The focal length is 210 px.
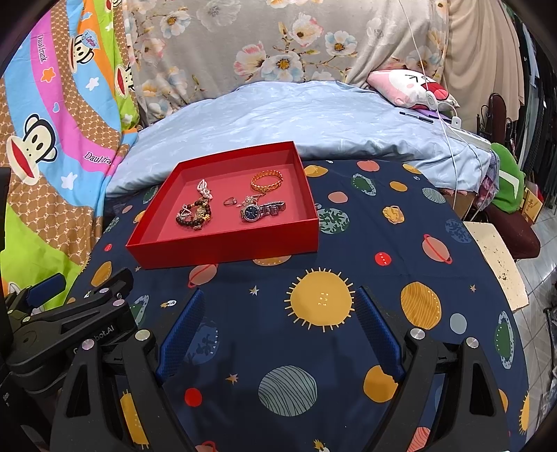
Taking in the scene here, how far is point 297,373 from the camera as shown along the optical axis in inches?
6.17

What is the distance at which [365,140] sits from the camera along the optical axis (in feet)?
1.352

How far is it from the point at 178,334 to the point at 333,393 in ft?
0.459

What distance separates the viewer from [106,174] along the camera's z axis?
0.457 m

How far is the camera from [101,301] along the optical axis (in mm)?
86

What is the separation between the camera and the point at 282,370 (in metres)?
0.160

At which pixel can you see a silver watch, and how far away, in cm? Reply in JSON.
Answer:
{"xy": [260, 209], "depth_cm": 30.3}

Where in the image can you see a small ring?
[229, 200]

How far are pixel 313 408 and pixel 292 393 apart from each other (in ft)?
0.075

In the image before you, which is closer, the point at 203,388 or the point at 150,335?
the point at 150,335

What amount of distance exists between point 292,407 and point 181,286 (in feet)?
0.594

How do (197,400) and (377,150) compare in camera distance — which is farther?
(377,150)

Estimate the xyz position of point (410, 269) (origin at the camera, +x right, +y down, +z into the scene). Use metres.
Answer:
(0.150, 0.041, 0.213)

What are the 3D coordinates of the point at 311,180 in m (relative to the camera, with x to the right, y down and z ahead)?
(0.056, -0.093, 0.365)

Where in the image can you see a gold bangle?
(266, 181)

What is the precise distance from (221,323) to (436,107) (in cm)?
73.8

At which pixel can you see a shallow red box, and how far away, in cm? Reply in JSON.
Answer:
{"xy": [223, 248], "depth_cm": 23.6}

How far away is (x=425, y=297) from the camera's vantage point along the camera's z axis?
0.605 feet

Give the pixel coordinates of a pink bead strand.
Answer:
[205,188]

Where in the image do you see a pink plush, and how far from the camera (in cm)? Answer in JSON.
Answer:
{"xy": [411, 84], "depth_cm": 64.0}

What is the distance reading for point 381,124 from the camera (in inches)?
19.81

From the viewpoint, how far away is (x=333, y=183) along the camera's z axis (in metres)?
0.352

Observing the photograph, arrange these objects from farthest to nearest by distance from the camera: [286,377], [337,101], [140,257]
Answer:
1. [337,101]
2. [140,257]
3. [286,377]
